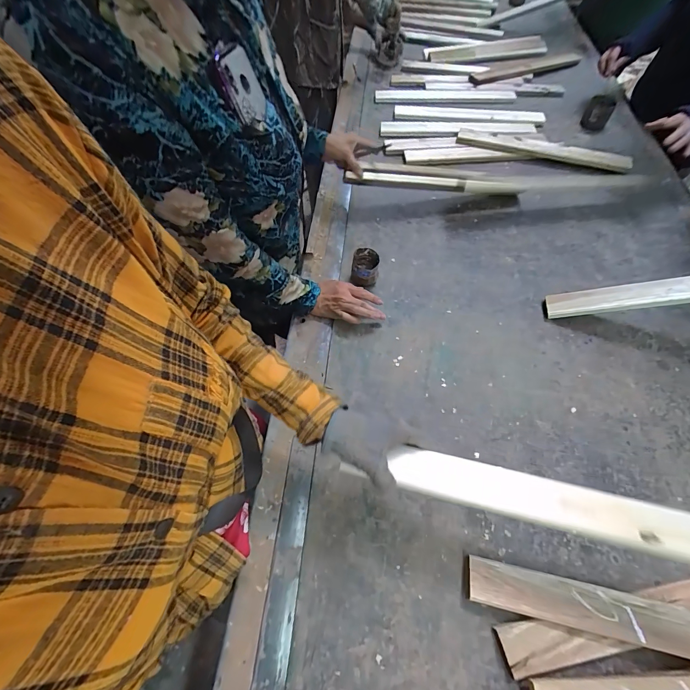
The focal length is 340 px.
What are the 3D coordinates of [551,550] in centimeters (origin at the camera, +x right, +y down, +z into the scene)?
(29.0, 28.9, 47.6)

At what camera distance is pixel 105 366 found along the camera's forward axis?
0.566 feet

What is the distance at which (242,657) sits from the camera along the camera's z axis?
0.421 metres

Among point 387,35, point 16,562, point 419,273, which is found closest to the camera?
point 16,562

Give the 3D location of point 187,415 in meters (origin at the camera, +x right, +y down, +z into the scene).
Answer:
(-0.096, 0.042, 0.205)

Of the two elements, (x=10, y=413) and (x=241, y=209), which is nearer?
(x=10, y=413)

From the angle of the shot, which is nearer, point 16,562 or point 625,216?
point 16,562

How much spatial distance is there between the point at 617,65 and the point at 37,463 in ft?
5.341

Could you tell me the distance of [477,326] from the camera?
0.662 m

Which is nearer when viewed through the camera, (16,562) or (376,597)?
(16,562)

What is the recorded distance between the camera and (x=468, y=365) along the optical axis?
0.616m

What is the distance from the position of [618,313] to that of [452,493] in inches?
22.43

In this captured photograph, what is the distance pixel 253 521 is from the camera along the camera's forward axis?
495mm

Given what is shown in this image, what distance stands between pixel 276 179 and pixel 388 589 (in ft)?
1.869

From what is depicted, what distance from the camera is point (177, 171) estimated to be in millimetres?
365

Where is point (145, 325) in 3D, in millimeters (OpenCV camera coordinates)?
(-115, -11, 196)

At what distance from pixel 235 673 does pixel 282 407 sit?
1.110ft

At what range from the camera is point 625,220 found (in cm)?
82.5

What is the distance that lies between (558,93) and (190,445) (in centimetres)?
155.2

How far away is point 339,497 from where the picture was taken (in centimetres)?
51.2

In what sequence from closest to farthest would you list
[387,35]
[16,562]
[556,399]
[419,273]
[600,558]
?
[16,562] < [600,558] < [556,399] < [419,273] < [387,35]

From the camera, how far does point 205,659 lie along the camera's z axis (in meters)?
0.987

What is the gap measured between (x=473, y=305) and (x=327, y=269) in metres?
0.320
